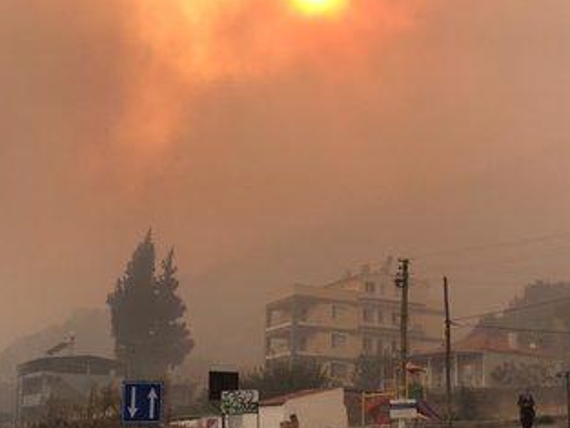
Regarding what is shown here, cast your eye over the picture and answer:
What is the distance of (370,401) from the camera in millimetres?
55812

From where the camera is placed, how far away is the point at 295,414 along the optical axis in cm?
5529

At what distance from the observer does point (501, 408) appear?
243ft

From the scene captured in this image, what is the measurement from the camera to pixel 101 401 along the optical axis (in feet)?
133

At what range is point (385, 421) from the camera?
174 feet

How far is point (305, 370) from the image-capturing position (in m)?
73.6

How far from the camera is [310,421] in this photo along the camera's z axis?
183 feet

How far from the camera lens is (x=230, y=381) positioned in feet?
72.7
